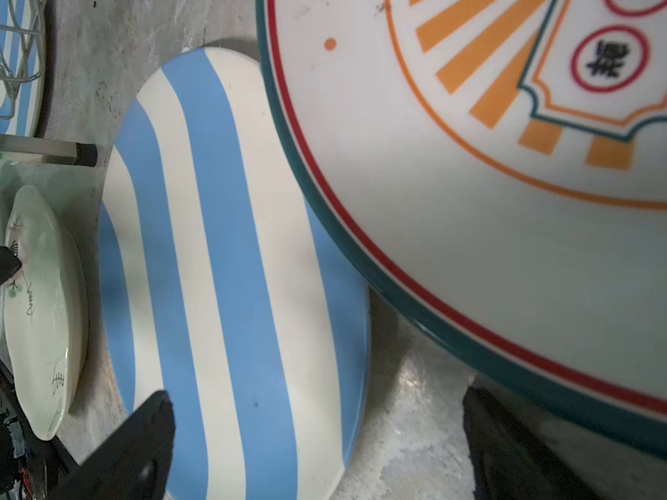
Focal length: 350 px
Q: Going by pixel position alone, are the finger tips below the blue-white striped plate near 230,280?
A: Yes.
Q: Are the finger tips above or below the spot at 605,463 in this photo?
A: The finger tips appear above the spot at 605,463 in the photo.
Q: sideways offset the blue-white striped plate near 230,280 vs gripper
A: Just about 3.8 cm to the left.
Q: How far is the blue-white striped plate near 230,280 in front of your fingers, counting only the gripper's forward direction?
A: Something like 6.8 cm.
